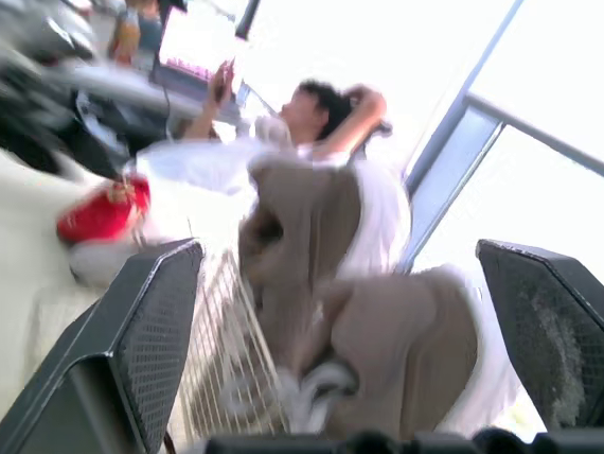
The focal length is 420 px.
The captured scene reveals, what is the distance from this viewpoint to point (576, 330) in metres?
0.067

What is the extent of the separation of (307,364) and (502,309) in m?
0.153

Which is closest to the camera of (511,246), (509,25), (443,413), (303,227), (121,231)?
(511,246)

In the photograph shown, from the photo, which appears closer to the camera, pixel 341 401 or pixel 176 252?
pixel 176 252

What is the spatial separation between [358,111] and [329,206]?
0.845 metres

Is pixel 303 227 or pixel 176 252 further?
pixel 303 227

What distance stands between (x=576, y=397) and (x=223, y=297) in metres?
0.332

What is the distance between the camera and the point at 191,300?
0.095 meters

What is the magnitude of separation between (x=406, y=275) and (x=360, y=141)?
0.889 m

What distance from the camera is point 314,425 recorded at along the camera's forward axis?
20.0cm

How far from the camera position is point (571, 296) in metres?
0.068

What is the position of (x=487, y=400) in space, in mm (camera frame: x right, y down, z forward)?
(81, 76, 176)

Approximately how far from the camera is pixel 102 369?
0.060 m

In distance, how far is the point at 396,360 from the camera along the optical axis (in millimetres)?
182

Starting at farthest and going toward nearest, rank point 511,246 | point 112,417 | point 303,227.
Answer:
point 303,227 → point 511,246 → point 112,417

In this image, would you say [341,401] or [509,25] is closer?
[341,401]

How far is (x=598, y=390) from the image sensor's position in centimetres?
6.2

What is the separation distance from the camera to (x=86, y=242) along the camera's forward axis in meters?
0.537

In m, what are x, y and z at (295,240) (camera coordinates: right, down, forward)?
(-0.005, 0.009, 0.283)

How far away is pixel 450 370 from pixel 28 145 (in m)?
0.290

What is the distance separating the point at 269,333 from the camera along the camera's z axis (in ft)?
1.007

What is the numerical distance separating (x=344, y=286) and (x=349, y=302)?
13 mm

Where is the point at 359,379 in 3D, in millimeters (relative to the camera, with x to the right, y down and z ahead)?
(27, 72, 194)
